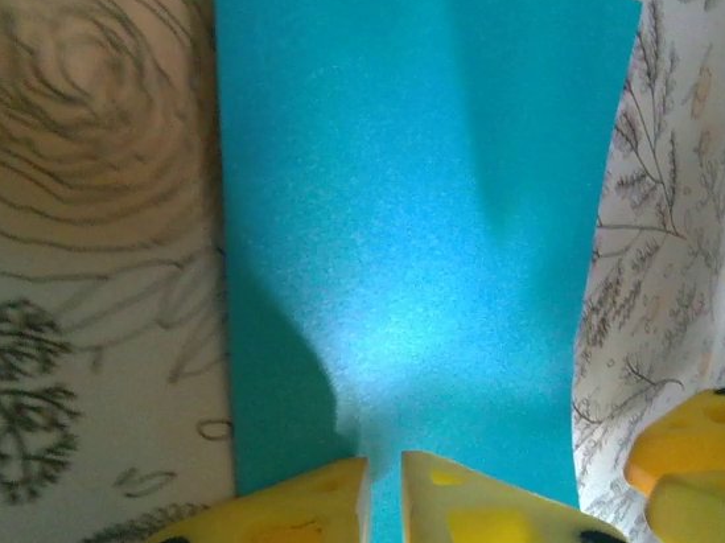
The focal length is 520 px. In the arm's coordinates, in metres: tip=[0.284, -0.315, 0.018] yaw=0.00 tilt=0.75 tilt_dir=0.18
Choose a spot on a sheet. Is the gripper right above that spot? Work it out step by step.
Sheet: at (410, 237)
Going straight down, the gripper lands at: (375, 472)
Error right in the image ≈ 0.008 m
Error up in the image ≈ 0.043 m
Image right, in the arm's axes = (cos(yaw), sin(yaw)) = (cos(0.00), sin(0.00)) = (1.000, 0.000)
Image up, in the arm's axes = (-sin(yaw), cos(yaw)) = (0.000, 1.000)
Move = error right × image right + error up × image up = 0.008 × (1.000, 0.000) + 0.043 × (0.000, 1.000) = (0.008, 0.043) m
Target = tip + move = (0.284, -0.315) + (0.008, 0.043) = (0.292, -0.272) m
Distance to move = √(0.008² + 0.043²) = 0.044 m
Lined up (within 0.02 m)? 0.044 ≥ 0.02, so no
